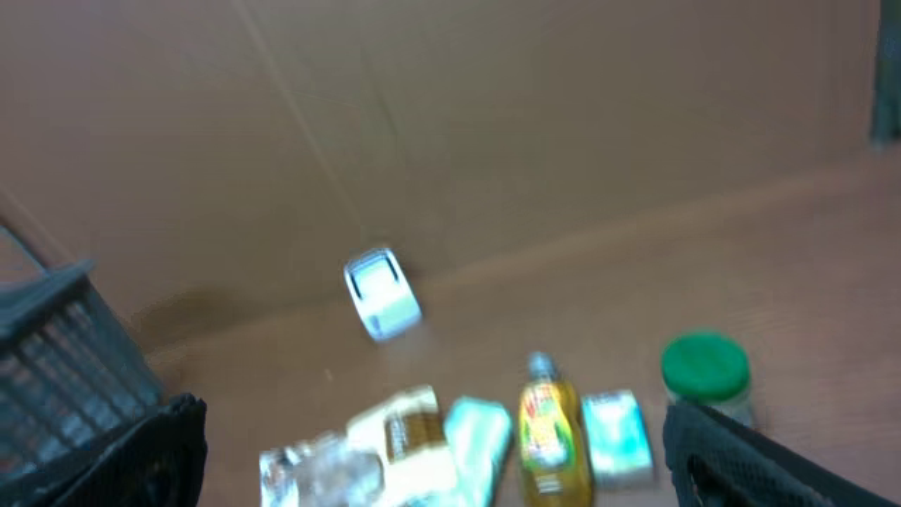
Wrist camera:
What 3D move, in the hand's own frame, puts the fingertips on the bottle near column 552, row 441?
right by 0.096 m / down by 0.259 m / forward by 0.236 m
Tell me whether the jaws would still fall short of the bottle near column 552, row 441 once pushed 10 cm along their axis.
yes
